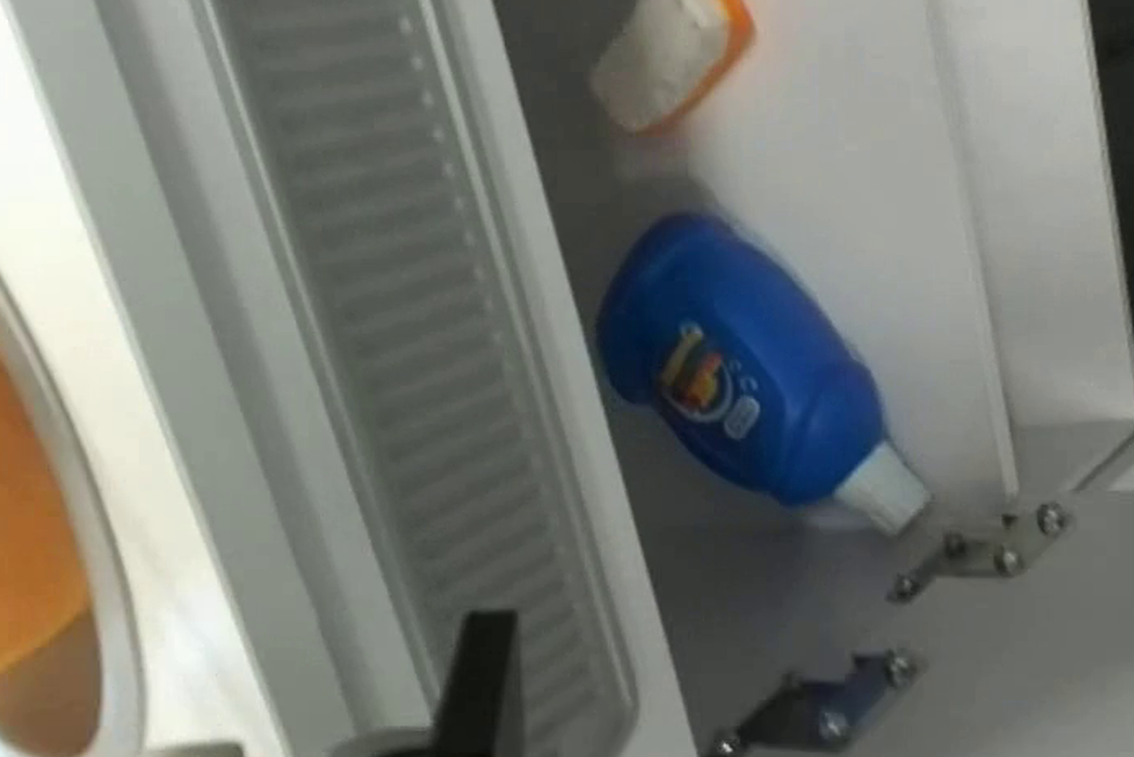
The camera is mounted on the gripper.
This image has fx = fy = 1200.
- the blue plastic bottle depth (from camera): 382 mm.
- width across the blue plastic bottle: 62 mm.
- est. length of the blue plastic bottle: 126 mm.
